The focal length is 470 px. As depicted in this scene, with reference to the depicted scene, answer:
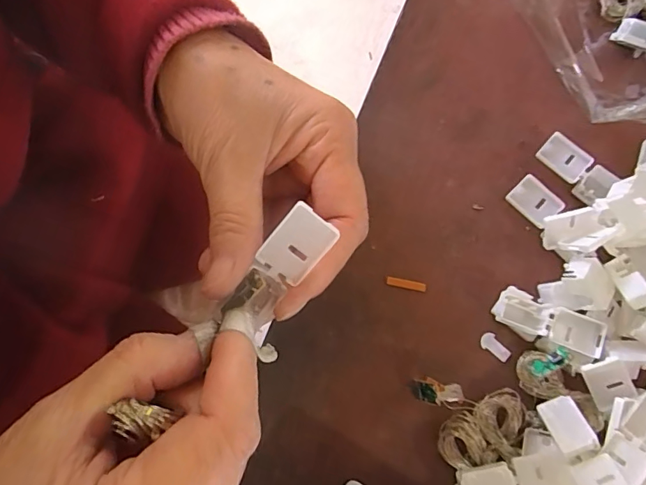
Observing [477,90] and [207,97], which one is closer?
[207,97]

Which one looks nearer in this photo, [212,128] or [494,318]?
[212,128]

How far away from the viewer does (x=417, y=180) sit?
272 mm

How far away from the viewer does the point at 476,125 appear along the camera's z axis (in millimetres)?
282

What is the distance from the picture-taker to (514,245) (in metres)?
0.270

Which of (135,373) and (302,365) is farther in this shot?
(302,365)

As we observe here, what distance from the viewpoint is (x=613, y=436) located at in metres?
0.221

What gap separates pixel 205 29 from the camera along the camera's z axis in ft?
0.611

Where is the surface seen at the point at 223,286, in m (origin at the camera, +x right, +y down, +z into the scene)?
(-0.035, 0.016, 0.166)

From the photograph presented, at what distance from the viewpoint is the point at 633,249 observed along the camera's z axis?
0.856 ft

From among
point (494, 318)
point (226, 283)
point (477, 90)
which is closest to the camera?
point (226, 283)

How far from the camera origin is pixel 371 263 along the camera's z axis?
0.260m

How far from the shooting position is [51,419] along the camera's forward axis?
13.9 centimetres

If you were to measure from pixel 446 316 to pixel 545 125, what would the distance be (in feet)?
0.432

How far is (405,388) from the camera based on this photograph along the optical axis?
0.820ft

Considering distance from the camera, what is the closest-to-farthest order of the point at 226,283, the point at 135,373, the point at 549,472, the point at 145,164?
the point at 135,373, the point at 226,283, the point at 549,472, the point at 145,164

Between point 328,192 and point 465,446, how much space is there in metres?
0.152

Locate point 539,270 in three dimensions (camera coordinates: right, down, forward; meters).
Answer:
(0.124, 0.016, 0.267)

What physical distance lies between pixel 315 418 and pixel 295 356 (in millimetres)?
33

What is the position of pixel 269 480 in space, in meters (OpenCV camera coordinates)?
(-0.027, 0.118, 0.233)

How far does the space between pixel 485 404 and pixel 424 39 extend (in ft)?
0.713

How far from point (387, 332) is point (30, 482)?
17.3 centimetres

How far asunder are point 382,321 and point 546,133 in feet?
0.496
